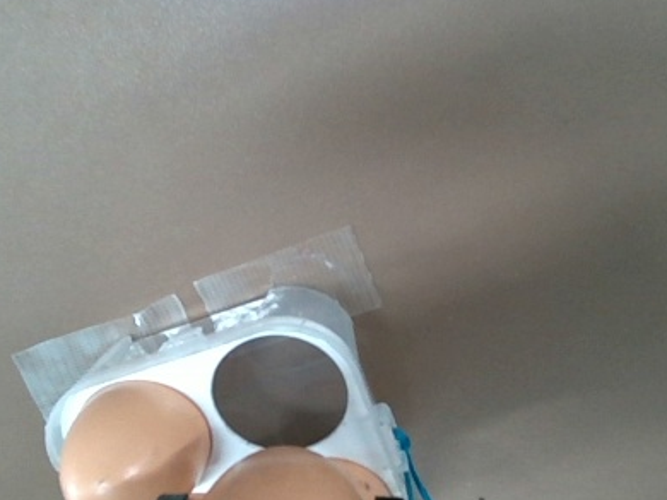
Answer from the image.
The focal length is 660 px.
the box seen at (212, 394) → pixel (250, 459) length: 0.049 m.
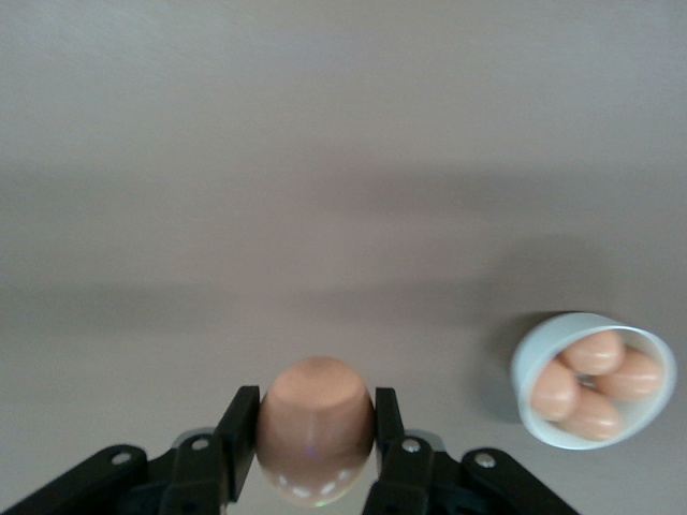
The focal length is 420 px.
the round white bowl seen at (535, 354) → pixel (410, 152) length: 0.183 m.
